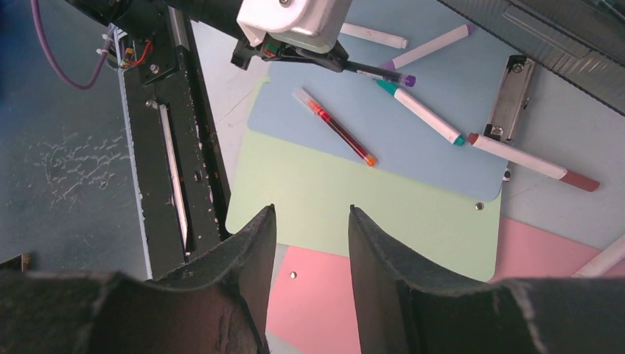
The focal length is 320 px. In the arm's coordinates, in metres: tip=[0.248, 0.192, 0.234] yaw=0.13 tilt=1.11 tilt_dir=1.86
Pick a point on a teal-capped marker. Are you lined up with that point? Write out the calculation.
Teal-capped marker: at (407, 99)
Where the gripper would land if lowered vertically: (374, 228)
Offset right in the image ≈ 0.043 m
Offset up in the image ≈ 0.140 m
Image right, in the arm's axes = (cos(yaw), sin(yaw)) = (cos(0.13), sin(0.13)) = (0.992, 0.130)
Image up, in the arm's axes = (-sin(yaw), cos(yaw)) = (-0.130, 0.992)
Move = offset right · image right + offset up · image up = 0.043 · (0.992, 0.130) + 0.140 · (-0.130, 0.992) = (0.024, 0.144) m
Target = tip + move = (0.248, 0.192) + (0.024, 0.144) = (0.272, 0.336) m
Length of the move = √(0.024² + 0.144²) = 0.146 m
Lined up (within 0.02 m)? 0.146 ≥ 0.02, so no
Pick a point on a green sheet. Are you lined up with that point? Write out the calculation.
Green sheet: at (292, 176)
Where the gripper would land if lowered vertically: (374, 228)
Offset right in the image ≈ -0.098 m
Offset up in the image ≈ 0.064 m
Image right, in the arm's axes = (cos(yaw), sin(yaw)) = (cos(0.13), sin(0.13)) = (0.992, 0.130)
Image up, in the arm's axes = (-sin(yaw), cos(yaw)) = (-0.130, 0.992)
Move = offset right · image right + offset up · image up = -0.098 · (0.992, 0.130) + 0.064 · (-0.130, 0.992) = (-0.106, 0.051) m
Target = tip + move = (0.248, 0.192) + (-0.106, 0.051) = (0.142, 0.243) m
Length of the move = √((-0.106)² + 0.051²) = 0.118 m
Lined up (within 0.02 m)? 0.118 ≥ 0.02, so no
